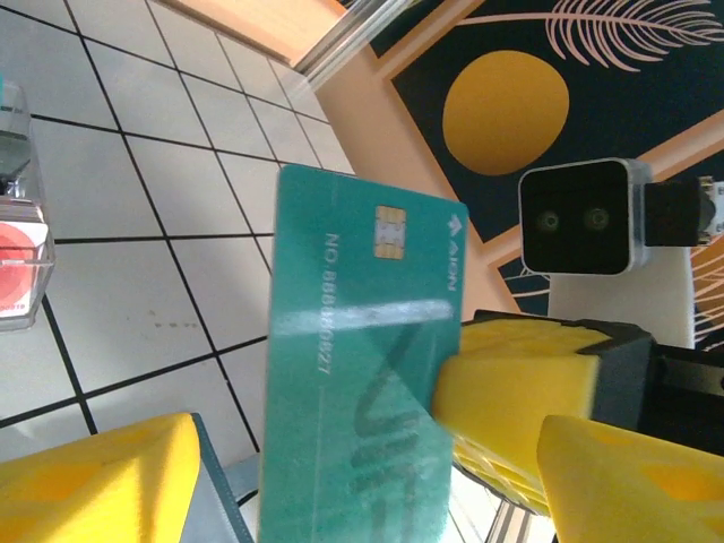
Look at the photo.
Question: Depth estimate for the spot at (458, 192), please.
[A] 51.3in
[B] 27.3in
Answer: [B] 27.3in

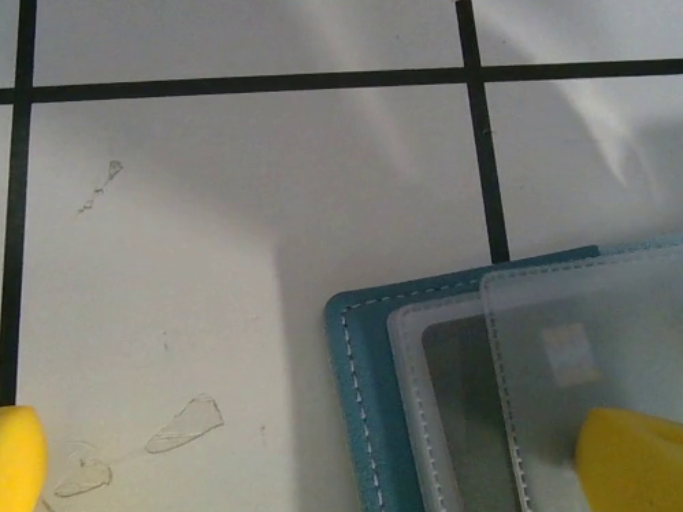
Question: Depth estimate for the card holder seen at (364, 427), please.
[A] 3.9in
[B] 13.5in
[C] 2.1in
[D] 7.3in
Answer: [A] 3.9in

